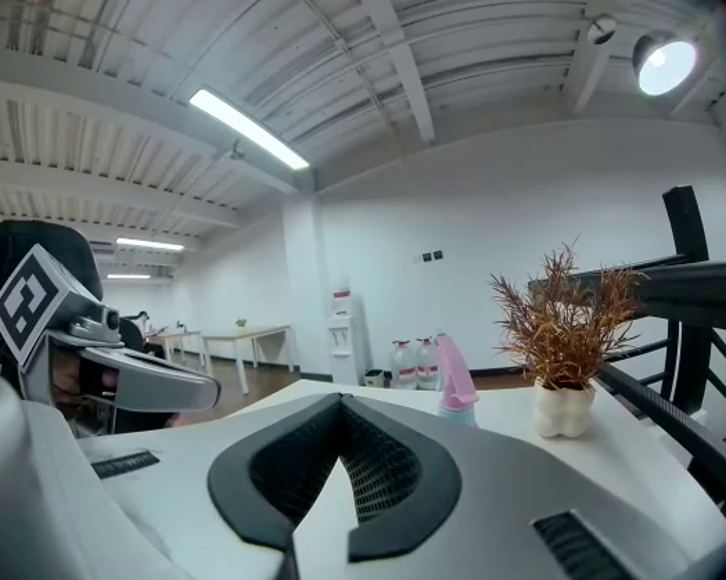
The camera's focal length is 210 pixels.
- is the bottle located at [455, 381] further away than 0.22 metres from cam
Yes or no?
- no
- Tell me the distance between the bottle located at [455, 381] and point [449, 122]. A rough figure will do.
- 3.0 metres
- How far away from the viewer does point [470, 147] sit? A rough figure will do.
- 2.0 metres
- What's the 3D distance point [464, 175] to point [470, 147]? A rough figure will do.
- 0.4 metres
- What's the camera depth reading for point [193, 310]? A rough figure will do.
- 4.3 metres
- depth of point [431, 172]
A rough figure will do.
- 2.2 metres
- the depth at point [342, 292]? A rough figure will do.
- 2.3 metres
